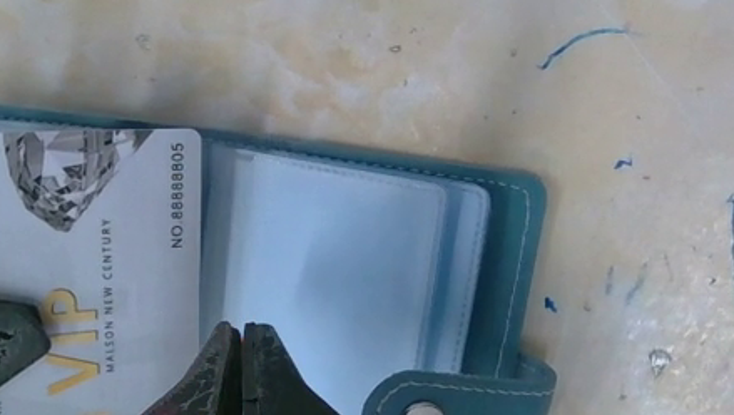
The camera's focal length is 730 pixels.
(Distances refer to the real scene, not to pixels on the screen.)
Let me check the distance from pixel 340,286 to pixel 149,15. Roughly 8.8 centimeters.
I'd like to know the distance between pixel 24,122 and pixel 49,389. Roughly 6.9 centimeters.
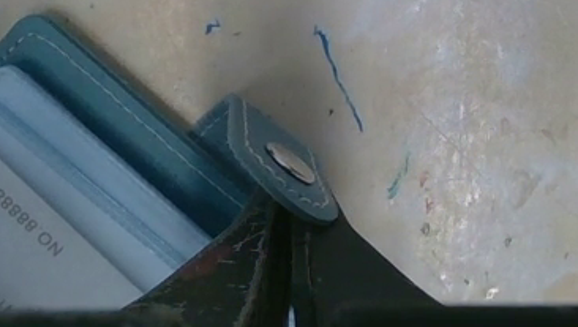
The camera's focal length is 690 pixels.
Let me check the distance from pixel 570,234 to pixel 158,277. Roughly 9.3 centimeters.
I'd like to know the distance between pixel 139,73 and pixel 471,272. Roughly 8.7 centimeters.
